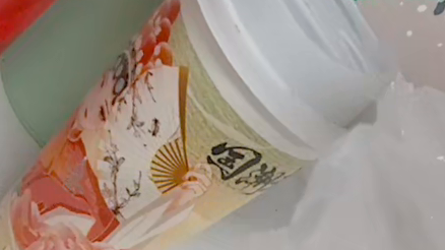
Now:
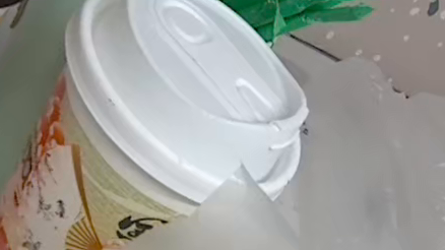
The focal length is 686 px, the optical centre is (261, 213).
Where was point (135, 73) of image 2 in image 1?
[256, 6]
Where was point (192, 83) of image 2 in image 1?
[307, 24]
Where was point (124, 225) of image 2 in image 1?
[217, 151]
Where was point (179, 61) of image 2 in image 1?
[296, 1]
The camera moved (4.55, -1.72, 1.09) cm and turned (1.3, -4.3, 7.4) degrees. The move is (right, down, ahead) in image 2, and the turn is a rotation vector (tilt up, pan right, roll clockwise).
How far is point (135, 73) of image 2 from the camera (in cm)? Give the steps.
Same point in image 1: (256, 6)
Lens distortion: small, but non-square pixels can throw off triangulation
Depth: about 20.2 cm
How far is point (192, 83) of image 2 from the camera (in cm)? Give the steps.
Same point in image 1: (307, 24)
Lens distortion: small, but non-square pixels can throw off triangulation
Depth: about 21.1 cm
